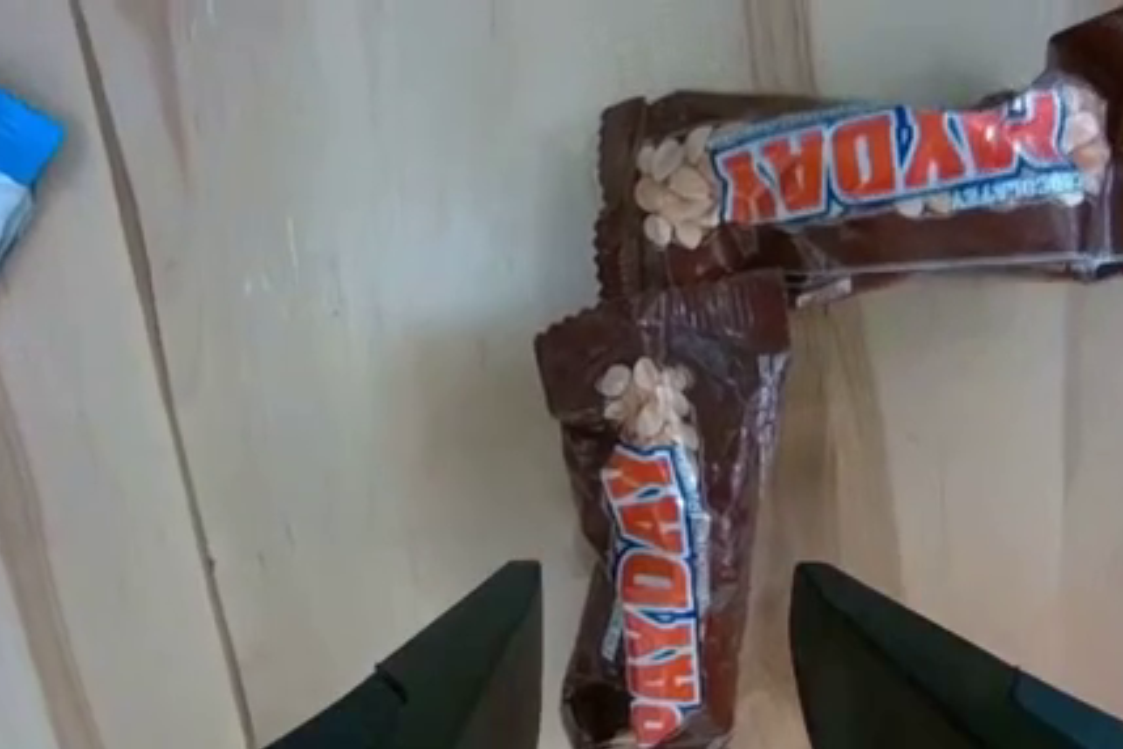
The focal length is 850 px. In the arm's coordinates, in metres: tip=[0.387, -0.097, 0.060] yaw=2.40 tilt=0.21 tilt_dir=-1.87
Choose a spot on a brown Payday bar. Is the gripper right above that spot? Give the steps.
Brown Payday bar: at (666, 535)
Where the gripper would land: (690, 552)
Gap right in the image: about -0.003 m
Gap up in the image: about 0.002 m
Image right, in the arm's axes = (cos(yaw), sin(yaw)) = (cos(2.40), sin(2.40)) = (-0.737, 0.675)
Image up, in the arm's axes = (-sin(yaw), cos(yaw)) = (-0.675, -0.737)
Move = gap right * image right + gap up * image up = -0.003 * (-0.737, 0.675) + 0.002 * (-0.675, -0.737) = (0.001, -0.003) m
Target = tip + move = (0.387, -0.097) + (0.001, -0.003) = (0.388, -0.100) m
Distance to move = sqrt(0.001^2 + (-0.003)^2) = 0.003 m
Lined up (within 0.02 m)? 0.003 < 0.02, so yes
